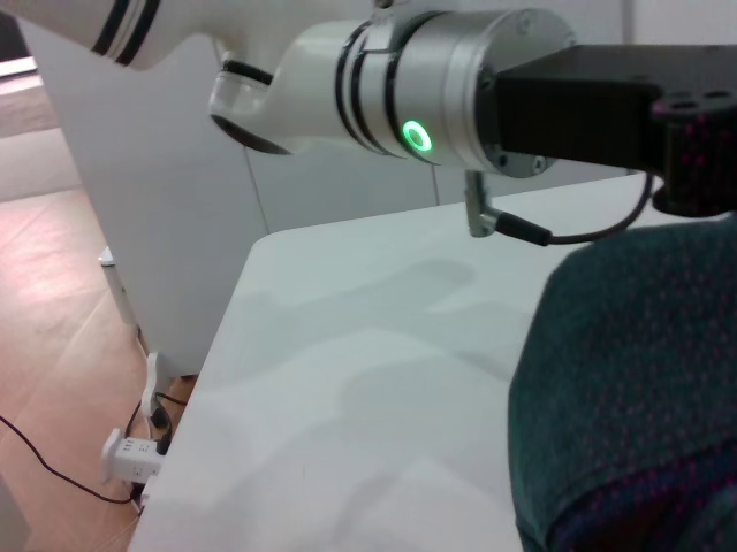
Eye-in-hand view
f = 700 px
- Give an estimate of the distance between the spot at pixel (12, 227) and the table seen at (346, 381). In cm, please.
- 317.2 cm
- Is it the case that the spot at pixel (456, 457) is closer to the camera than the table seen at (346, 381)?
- yep
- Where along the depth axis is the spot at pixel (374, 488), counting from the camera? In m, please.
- 0.342 m
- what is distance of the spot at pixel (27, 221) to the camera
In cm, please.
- 317.5 cm
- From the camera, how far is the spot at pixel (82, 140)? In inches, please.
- 56.3 in
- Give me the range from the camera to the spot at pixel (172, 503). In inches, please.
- 14.0 in
